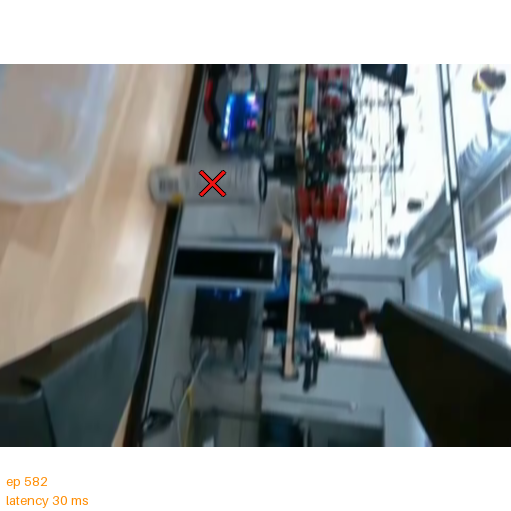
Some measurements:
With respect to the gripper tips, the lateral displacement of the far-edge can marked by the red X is 4.2 cm to the left.
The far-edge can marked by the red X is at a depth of 45.2 cm.
